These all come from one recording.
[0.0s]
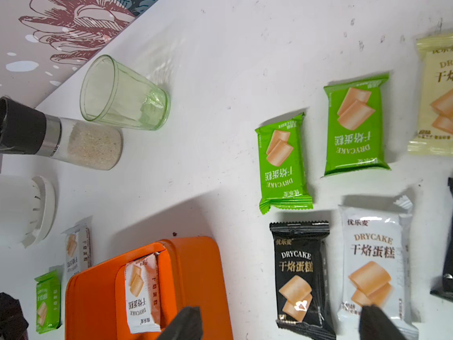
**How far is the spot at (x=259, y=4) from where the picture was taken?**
30.3 cm

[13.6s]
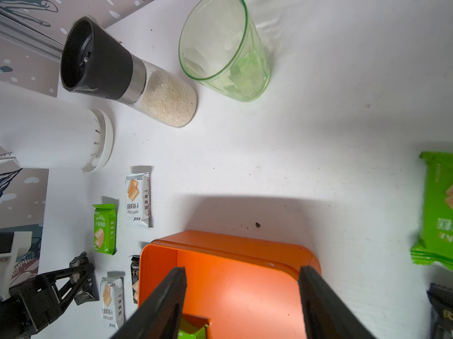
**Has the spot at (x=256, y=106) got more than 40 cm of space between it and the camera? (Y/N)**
N

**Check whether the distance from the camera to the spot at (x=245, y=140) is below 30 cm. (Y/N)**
Y

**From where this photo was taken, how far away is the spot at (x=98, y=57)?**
16.6 cm

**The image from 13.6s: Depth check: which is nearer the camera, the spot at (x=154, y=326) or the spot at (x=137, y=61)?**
the spot at (x=154, y=326)

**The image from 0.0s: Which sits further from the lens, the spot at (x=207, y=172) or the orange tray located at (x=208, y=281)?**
the spot at (x=207, y=172)

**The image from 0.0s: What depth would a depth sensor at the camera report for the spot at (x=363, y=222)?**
18.6 cm

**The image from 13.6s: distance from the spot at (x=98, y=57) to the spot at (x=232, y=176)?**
16.3 cm

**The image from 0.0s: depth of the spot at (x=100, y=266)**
33.0 cm

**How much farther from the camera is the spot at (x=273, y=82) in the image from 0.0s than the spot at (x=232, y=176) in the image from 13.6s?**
4.2 cm

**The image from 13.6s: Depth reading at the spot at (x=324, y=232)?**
17.6 cm

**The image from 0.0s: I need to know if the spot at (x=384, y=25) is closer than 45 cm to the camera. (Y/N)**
Y

